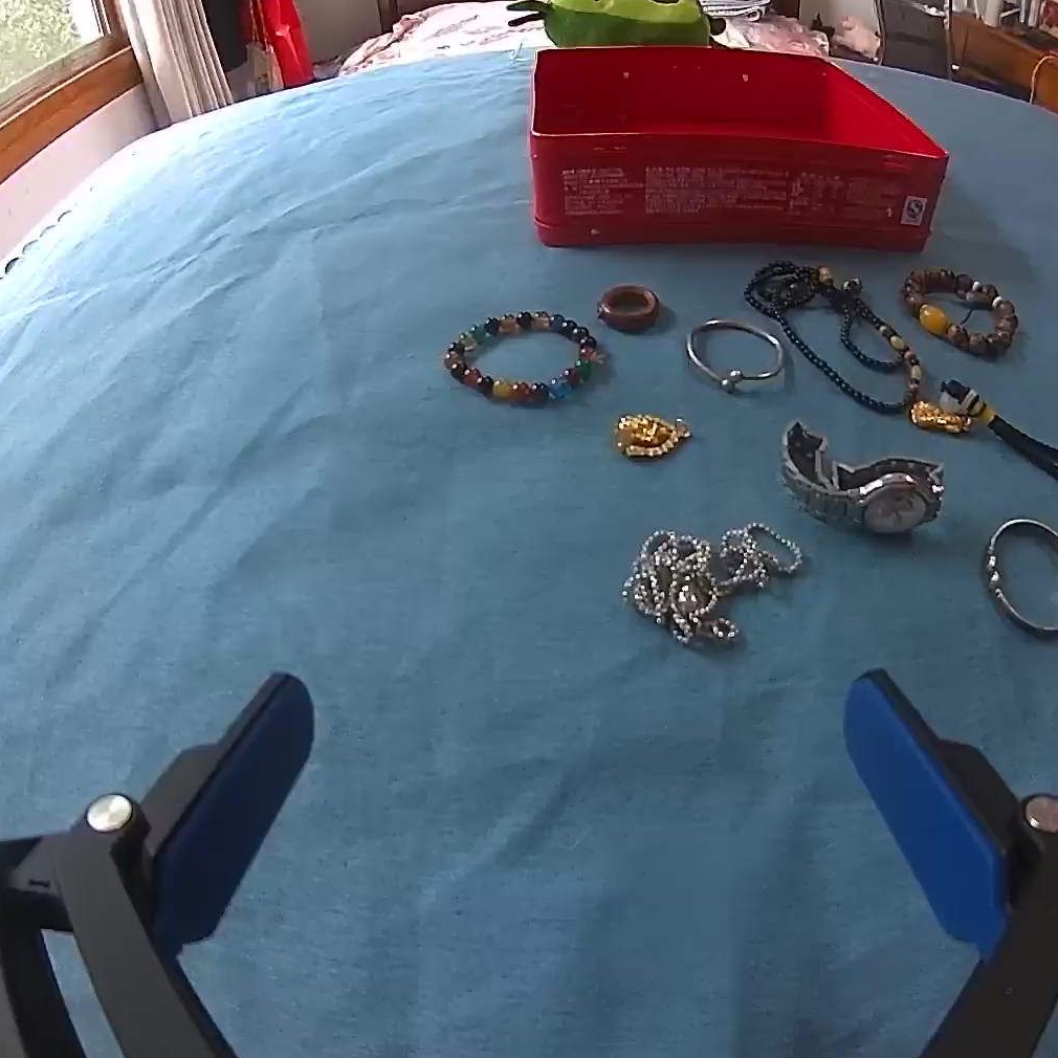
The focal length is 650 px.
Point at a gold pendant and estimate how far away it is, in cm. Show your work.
Position in the image: (642, 436)
Edges: (614, 436), (687, 436)
Span in the image = 687 - 614 = 73 px
Actual span ~ 3.0 cm
Distance from the camera = focal length * actual span / span in the image = 650 * 3.0 / 73 = 26.7 cm
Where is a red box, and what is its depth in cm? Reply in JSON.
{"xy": [648, 142], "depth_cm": 30.0}
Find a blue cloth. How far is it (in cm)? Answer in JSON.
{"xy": [585, 876], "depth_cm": 16.3}
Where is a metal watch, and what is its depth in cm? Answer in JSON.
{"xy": [893, 492], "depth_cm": 21.1}
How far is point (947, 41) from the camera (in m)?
1.525
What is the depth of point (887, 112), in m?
0.363
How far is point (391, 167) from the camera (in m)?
0.444
